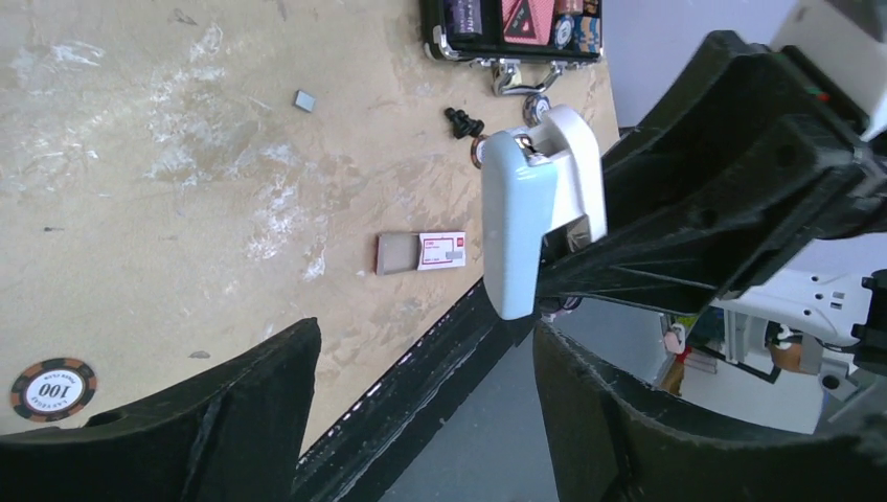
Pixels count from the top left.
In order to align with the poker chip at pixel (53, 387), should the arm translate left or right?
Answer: It's left for the poker chip at pixel (53, 387).
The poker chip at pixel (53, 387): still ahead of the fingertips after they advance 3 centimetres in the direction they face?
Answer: Yes
